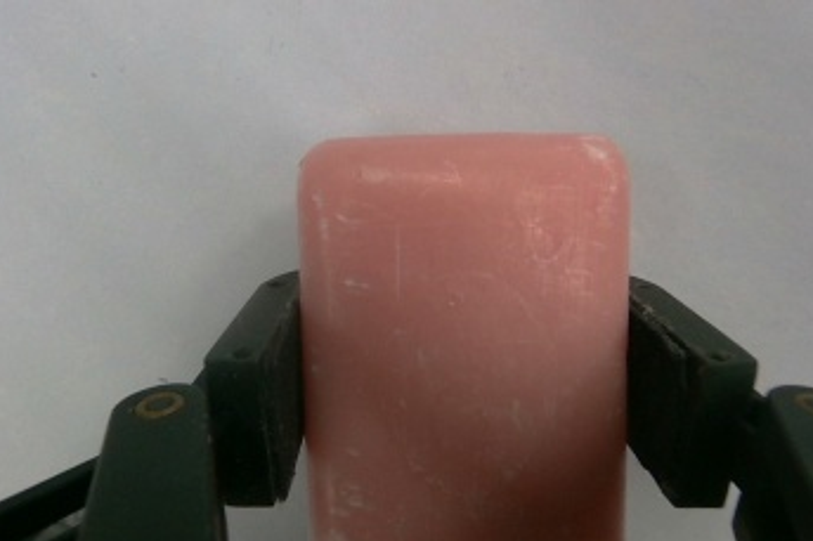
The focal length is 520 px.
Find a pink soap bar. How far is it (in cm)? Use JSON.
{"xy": [466, 227], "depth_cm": 6.8}
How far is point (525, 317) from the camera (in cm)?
6.9
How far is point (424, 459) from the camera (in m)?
0.07
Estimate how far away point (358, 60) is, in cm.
10.2
